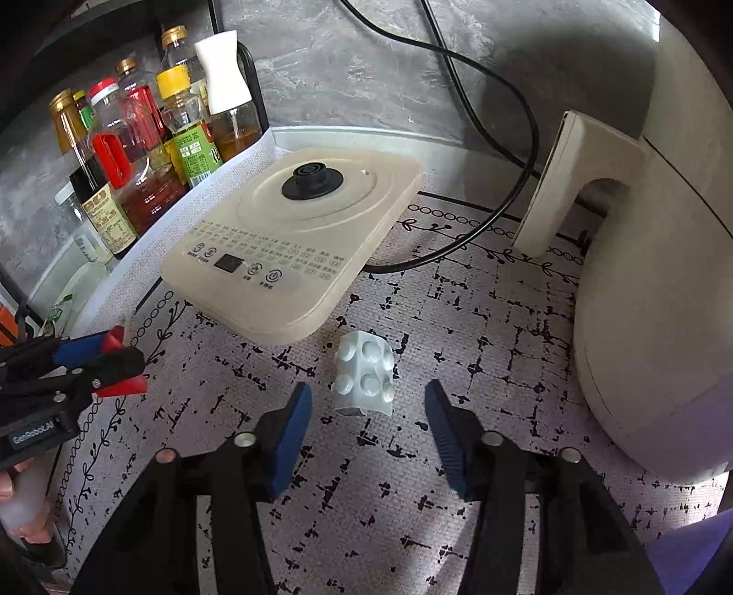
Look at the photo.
> Would the surface at (x=218, y=362) be more than 10 centimeters from the camera in this shot?
(A) No (B) Yes
B
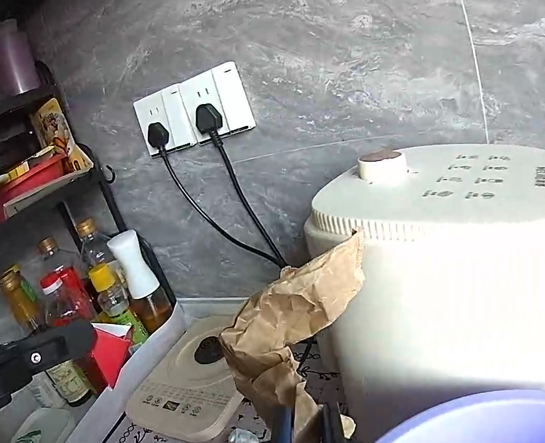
> Would the crumpled brown paper at pixel (x=290, y=318) be more than 34 centimeters from the camera in this shot?
(A) No (B) Yes
A
